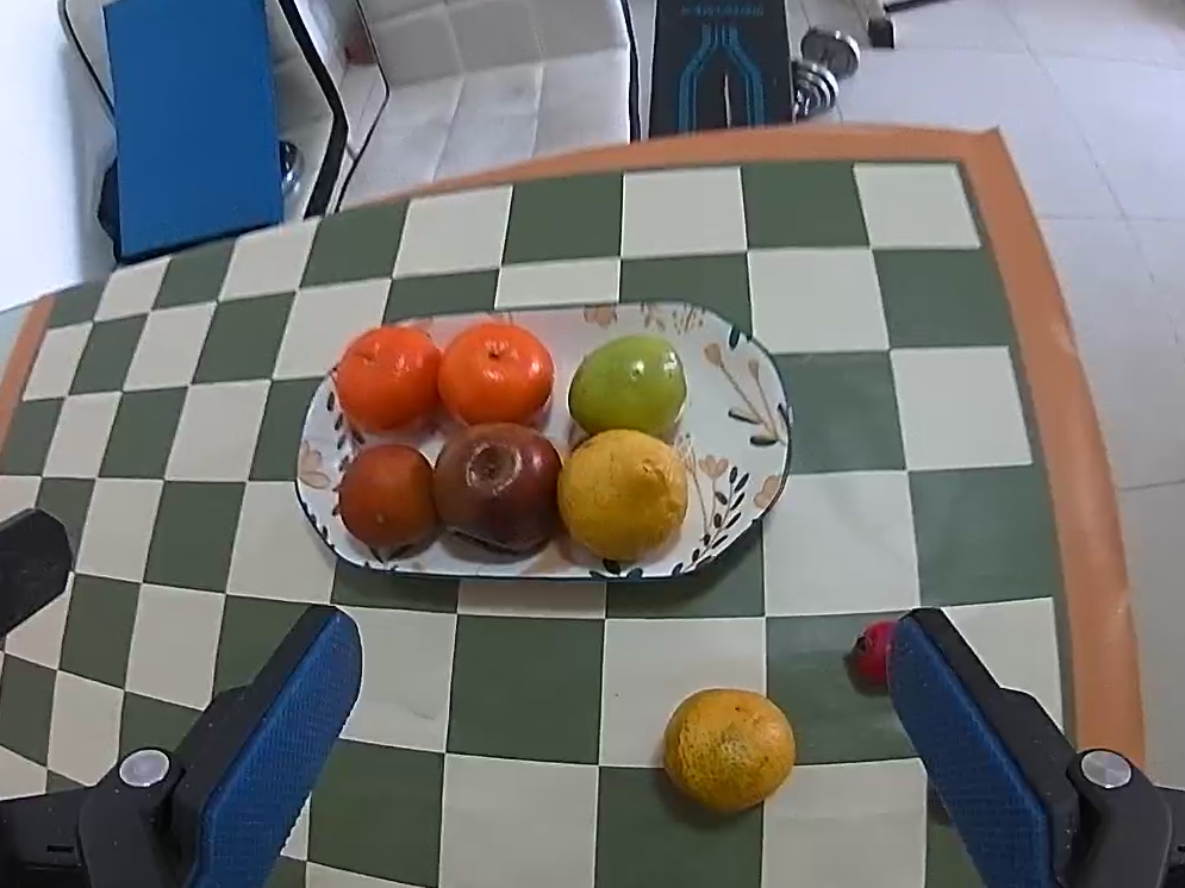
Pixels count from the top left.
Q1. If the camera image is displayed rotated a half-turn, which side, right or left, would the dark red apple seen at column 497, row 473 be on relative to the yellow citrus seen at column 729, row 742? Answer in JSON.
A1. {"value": "right"}

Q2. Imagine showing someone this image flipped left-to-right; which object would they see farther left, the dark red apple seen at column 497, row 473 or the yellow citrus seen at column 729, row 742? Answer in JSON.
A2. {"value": "the yellow citrus"}

